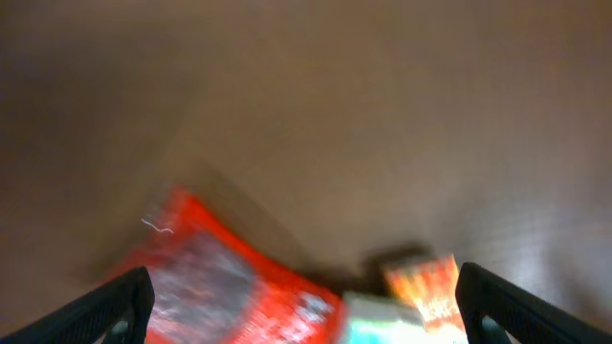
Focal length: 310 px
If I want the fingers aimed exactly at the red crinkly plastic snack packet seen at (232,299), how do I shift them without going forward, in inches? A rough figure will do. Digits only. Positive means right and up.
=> [-2, -5]
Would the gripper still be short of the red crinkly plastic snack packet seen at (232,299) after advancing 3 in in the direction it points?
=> Yes
